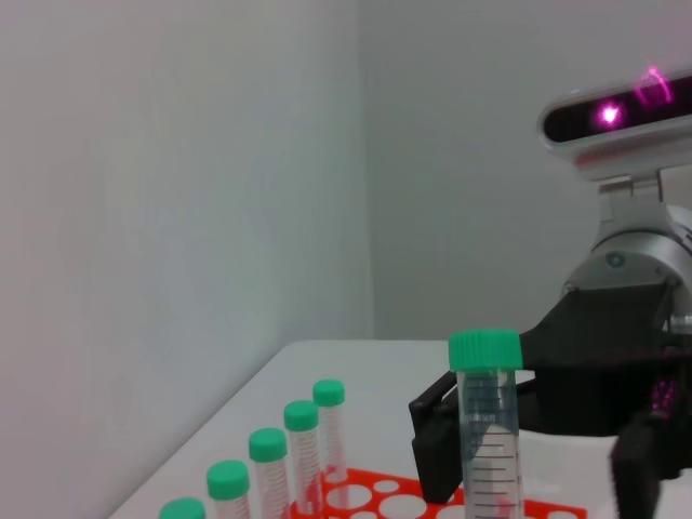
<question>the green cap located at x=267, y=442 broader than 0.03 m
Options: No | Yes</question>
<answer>No</answer>
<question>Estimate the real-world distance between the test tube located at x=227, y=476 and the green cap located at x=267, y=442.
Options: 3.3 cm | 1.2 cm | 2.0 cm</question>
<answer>3.3 cm</answer>
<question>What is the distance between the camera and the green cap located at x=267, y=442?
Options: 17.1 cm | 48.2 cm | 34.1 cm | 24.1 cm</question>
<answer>34.1 cm</answer>
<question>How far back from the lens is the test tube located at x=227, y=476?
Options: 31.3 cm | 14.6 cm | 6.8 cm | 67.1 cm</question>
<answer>31.3 cm</answer>
